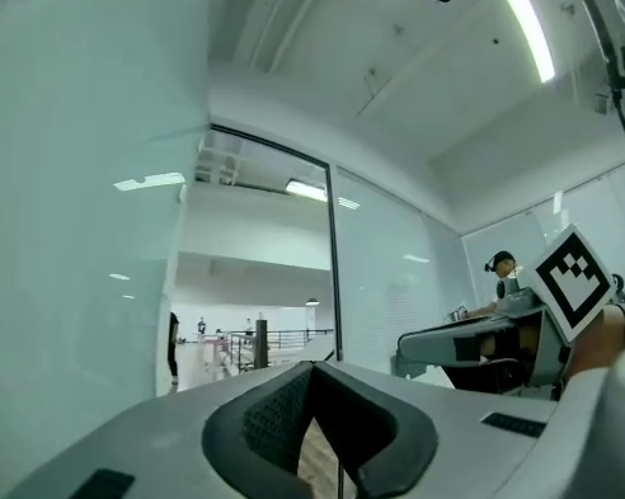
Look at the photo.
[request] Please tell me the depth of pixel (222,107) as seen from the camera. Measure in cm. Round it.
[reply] 106
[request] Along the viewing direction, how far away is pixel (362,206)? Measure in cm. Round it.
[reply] 144
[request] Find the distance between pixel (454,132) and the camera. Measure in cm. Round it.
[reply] 239
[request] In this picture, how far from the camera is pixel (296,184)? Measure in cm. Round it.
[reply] 241
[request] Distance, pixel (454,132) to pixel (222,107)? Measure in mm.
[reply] 3191
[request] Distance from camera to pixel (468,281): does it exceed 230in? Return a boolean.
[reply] false
